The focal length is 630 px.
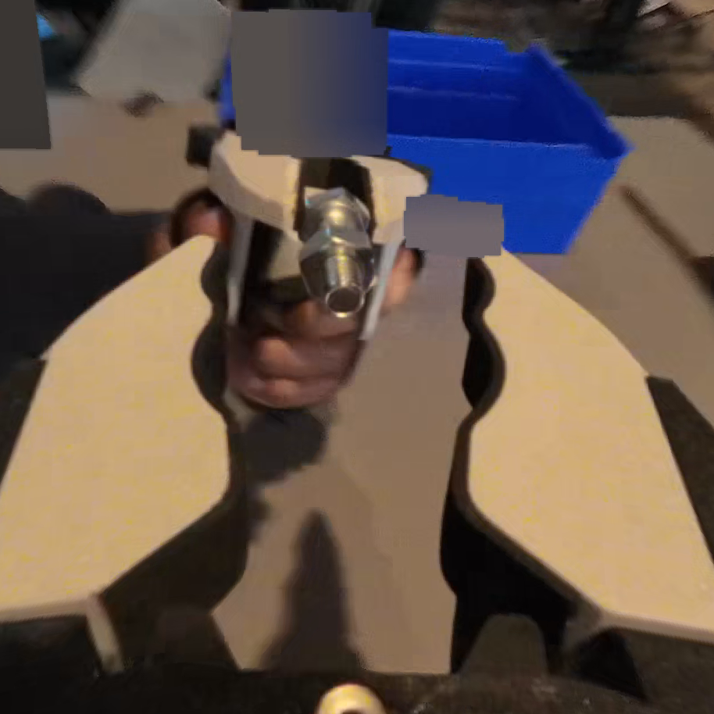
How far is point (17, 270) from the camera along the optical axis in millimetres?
331

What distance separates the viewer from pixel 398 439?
1.191 feet

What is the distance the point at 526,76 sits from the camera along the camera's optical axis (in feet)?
1.895

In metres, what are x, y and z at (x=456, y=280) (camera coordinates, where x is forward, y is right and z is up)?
(0.469, 0.073, 0.062)

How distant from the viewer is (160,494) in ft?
0.243

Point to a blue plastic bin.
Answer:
(505,127)

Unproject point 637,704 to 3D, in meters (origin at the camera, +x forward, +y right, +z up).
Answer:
(0.057, 0.023, -0.028)

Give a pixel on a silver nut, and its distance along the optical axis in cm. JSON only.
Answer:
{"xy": [323, 262], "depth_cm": 13.9}

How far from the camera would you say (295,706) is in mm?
55

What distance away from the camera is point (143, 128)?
0.568 meters

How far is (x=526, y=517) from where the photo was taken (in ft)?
0.245

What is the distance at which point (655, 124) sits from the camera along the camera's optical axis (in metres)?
0.724
